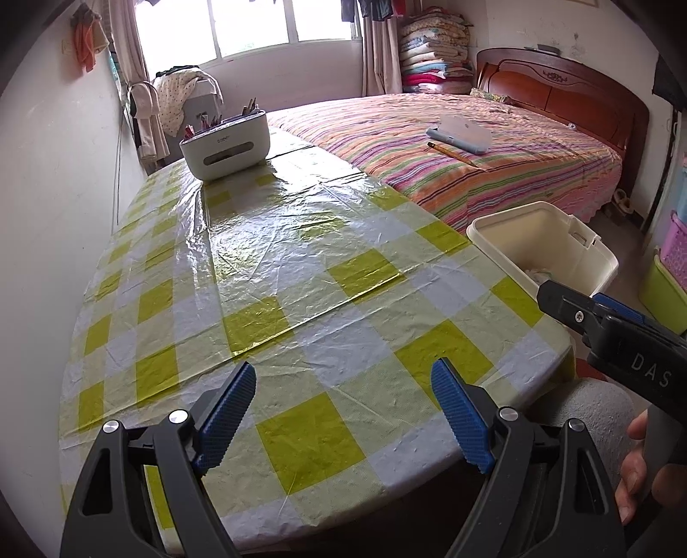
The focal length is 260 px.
Input: How do the bed @ [494, 150] and the table @ [275, 266] compare, which is closer to the camera? Tell me briefly.
Output: The table, by the look of it.
Input: How do the surface at [229, 156] and the surface at [421, 465] compare, which is closer to the camera? Tell me briefly.
Output: The surface at [421, 465], by the look of it.
Input: How do the surface at [191, 228] and the surface at [158, 356] compare, which is closer to the camera? Tell me briefly.
Output: The surface at [158, 356], by the look of it.
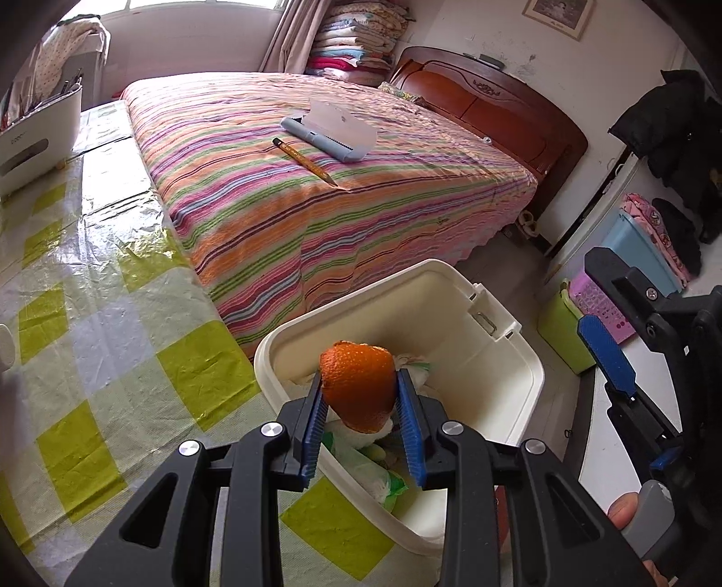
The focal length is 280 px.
Input: How do the white bin @ [497, 384] and the orange peel @ [359, 384] compare, which is closer to the camera? Tell me briefly.
Output: The orange peel, by the look of it.
Input: How do the surface at [385, 395] and the surface at [224, 170] compare, which is closer to the camera? Tell me briefly.
Output: The surface at [385, 395], by the look of it.
Input: How do the surface at [494, 216] and the surface at [257, 309] compare, which is closer to the camera? Tell me briefly.
Output: The surface at [257, 309], by the look of it.
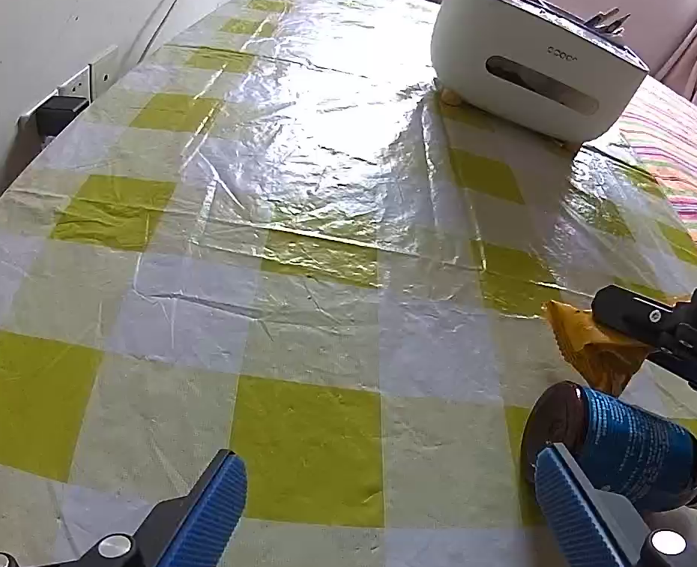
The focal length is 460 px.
Input: How do the surface at [120, 14] and the blue label @ [624, 447] compare, which is closer to the camera? Tell me briefly.
Output: The blue label @ [624, 447], by the look of it.
Input: How do the white organiser box @ [533, 53] and the surface at [513, 532] compare, which is closer to the camera? Tell me briefly.
Output: The surface at [513, 532], by the look of it.
Input: How do the surface at [226, 431] and the surface at [520, 388] compare, which is closer to the camera? Tell me briefly.
Output: The surface at [226, 431], by the look of it.
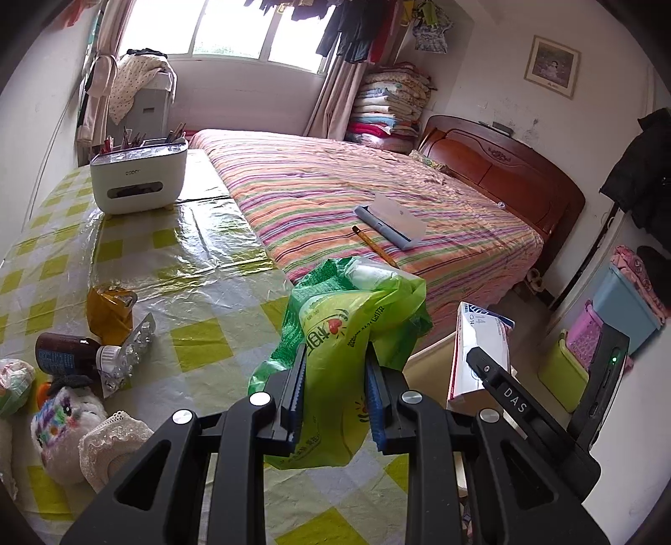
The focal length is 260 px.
Input: How do the striped bed @ [336, 176] and the worktop @ [201, 268] compare, which is closer to the camera? Tell me briefly.
Output: The worktop, by the look of it.
Input: How do the surface at [434, 208] and the surface at [211, 120] compare, which is closer to the camera? Tell me briefly.
Output: The surface at [434, 208], by the look of it.
Input: How do the surface at [187, 118] and the surface at [135, 146] compare, which is closer to the camera? Tell me briefly.
Output: The surface at [135, 146], by the look of it.
